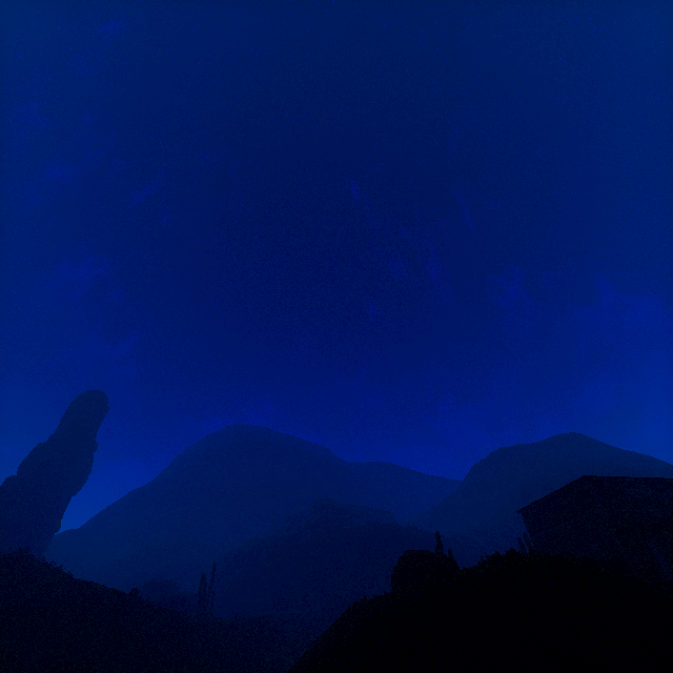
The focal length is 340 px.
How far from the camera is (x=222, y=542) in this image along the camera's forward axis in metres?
71.4

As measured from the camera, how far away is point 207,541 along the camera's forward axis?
71.7 m

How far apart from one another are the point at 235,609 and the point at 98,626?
27232mm

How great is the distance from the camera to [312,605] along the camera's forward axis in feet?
130

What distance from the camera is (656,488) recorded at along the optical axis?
2409 cm

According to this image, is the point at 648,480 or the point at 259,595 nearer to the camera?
the point at 648,480

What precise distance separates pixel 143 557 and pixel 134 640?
42780 mm

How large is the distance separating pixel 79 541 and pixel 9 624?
54.4 metres

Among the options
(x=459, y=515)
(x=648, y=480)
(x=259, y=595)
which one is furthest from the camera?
(x=459, y=515)

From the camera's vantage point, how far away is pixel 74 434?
57656 millimetres

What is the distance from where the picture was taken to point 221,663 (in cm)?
2528

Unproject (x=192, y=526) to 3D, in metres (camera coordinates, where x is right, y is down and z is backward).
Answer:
(-33.09, 43.75, -77.56)

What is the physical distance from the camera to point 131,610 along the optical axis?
25094mm

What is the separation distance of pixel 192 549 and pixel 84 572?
16.9 meters

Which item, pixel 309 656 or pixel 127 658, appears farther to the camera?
pixel 127 658

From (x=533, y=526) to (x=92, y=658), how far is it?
32.2 meters

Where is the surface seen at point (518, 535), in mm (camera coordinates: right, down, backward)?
(27652, 30202, -51000)

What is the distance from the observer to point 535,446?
6988 cm

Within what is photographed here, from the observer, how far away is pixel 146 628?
80.2 ft

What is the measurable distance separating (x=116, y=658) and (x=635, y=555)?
32799mm

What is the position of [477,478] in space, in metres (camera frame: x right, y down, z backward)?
(29.50, 29.72, -70.19)

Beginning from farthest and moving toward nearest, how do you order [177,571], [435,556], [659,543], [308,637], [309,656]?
[177,571]
[308,637]
[659,543]
[435,556]
[309,656]

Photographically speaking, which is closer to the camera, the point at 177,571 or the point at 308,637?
the point at 308,637
